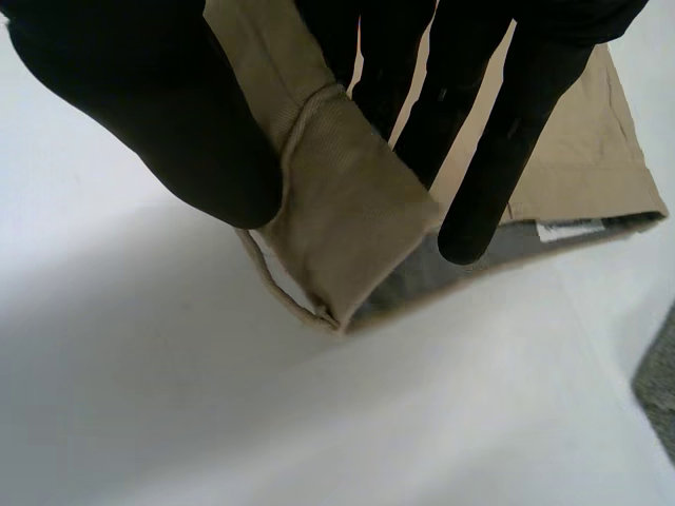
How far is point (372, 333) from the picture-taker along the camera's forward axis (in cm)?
21.5

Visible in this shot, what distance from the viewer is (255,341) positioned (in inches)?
7.77

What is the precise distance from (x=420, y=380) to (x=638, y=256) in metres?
0.22

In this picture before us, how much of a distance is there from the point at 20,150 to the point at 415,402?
8.93 inches

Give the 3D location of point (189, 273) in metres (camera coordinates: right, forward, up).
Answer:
(-0.069, 0.198, -0.011)

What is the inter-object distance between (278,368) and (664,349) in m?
0.26

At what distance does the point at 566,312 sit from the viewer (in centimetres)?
26.3

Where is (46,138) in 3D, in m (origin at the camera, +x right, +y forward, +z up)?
(-0.138, 0.198, 0.053)

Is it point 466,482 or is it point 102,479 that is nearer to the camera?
point 102,479

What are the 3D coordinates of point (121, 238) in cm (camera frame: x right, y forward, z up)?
(-9.9, 19.4, 0.5)

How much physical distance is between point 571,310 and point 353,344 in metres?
0.15

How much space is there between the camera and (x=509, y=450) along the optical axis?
0.729ft

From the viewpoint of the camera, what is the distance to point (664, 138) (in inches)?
15.12

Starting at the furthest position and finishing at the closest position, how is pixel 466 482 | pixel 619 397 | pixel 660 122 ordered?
pixel 660 122, pixel 619 397, pixel 466 482

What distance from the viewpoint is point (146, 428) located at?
0.564ft

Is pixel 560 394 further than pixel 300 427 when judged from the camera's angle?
Yes

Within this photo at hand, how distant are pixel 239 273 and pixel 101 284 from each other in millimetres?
61

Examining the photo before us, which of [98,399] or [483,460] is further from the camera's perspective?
[483,460]

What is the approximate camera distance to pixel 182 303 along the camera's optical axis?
0.19 metres

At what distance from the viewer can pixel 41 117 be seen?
200 millimetres

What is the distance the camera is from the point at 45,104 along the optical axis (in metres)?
0.20

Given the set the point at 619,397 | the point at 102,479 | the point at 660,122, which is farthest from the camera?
the point at 660,122
